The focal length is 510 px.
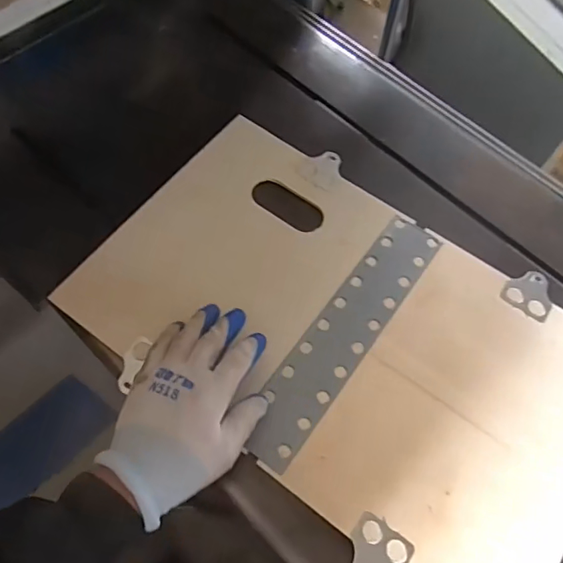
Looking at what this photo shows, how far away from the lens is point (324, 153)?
1.995ft

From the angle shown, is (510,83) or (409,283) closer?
(409,283)

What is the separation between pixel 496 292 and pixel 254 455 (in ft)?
0.975

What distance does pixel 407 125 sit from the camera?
26.18 inches

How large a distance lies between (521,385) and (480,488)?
108mm

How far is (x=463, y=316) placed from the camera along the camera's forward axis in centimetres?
52.2

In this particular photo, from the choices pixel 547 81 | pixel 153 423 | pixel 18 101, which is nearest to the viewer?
pixel 153 423

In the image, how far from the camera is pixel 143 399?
0.418 metres

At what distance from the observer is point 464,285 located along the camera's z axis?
53.6 centimetres

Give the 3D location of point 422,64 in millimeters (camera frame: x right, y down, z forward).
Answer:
(249, -383, 905)

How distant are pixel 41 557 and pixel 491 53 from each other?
0.939 m

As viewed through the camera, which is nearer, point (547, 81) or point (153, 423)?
point (153, 423)

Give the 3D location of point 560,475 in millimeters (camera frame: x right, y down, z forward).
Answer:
(247, 172, 454)

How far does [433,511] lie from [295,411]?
0.475 ft

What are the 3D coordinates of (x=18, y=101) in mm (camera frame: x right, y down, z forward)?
(-340, -232, 663)

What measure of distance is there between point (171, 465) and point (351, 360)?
0.649ft

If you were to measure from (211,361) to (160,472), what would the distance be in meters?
0.100

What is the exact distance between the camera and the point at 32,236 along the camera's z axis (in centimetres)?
55.5

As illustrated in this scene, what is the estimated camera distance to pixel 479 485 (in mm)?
453

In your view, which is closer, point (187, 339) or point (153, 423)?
point (153, 423)

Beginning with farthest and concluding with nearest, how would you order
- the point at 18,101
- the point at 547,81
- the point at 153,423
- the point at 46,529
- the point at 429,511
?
the point at 547,81, the point at 18,101, the point at 429,511, the point at 153,423, the point at 46,529

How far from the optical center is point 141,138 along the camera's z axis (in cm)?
64.3

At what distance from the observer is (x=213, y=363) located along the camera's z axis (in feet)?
1.440
